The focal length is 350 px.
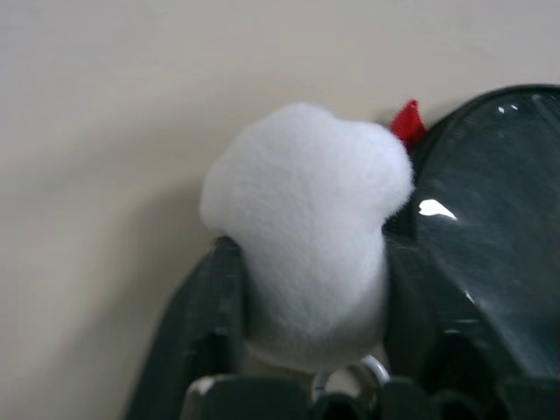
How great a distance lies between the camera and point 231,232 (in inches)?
3.25

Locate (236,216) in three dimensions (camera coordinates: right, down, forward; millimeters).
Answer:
(-10, 1, 80)

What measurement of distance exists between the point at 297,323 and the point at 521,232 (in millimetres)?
107

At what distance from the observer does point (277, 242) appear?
0.244 ft

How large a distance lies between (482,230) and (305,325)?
90 mm

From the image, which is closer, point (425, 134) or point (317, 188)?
point (317, 188)

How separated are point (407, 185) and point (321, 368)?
0.05m

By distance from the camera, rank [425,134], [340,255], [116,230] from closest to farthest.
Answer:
[340,255]
[116,230]
[425,134]

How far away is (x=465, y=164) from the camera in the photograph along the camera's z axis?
0.14 m

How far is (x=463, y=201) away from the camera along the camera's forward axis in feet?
0.43

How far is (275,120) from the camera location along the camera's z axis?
0.279ft

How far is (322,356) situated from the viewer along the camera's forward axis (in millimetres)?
81

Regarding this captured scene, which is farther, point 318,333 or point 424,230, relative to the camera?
point 424,230

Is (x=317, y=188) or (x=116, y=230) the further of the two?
(x=116, y=230)

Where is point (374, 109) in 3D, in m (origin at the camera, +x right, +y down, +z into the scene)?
(0.041, -0.045, 0.153)

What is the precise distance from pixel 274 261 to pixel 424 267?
3.4cm

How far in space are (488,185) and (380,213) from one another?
8.0 cm

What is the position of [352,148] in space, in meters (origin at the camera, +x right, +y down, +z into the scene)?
(0.017, -0.015, 0.080)

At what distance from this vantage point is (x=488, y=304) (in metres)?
0.12

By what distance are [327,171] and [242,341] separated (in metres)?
0.04

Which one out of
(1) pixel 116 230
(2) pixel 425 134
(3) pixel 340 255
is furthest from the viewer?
(2) pixel 425 134

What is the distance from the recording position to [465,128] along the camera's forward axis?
141mm

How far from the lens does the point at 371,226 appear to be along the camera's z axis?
0.08 metres
